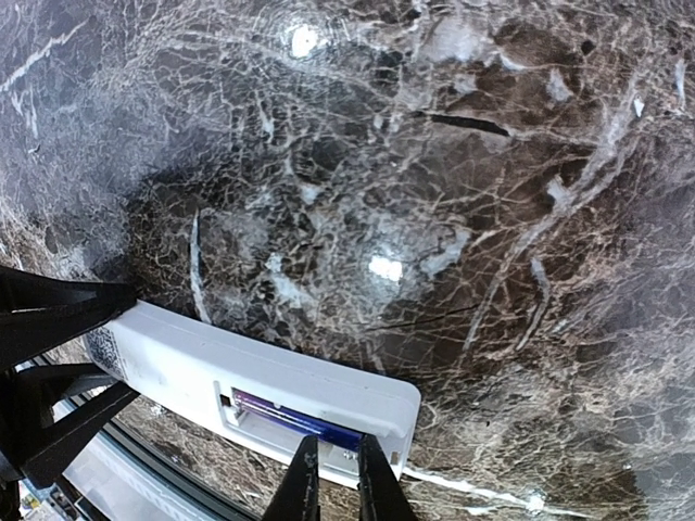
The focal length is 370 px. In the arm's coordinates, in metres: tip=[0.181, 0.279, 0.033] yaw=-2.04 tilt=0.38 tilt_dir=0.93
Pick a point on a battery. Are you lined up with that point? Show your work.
Battery: at (293, 416)
Where the gripper would land: (344, 437)
Gap right in the image ≈ -0.016 m
Gap up in the image ≈ 0.003 m
Image right, in the arm's axes = (cos(yaw), sin(yaw)) = (cos(-2.04), sin(-2.04)) = (-0.452, -0.892)
Image up, in the arm's axes = (-sin(yaw), cos(yaw)) = (0.892, -0.452)
Move = gap right × image right + gap up × image up = -0.016 × (-0.452, -0.892) + 0.003 × (0.892, -0.452) = (0.010, 0.013) m
Goal = tip + move = (0.181, 0.279) + (0.010, 0.013) = (0.191, 0.292) m
Distance to move = √(0.010² + 0.013²) = 0.016 m
Lined up (within 0.02 m)? 0.016 < 0.02, so yes
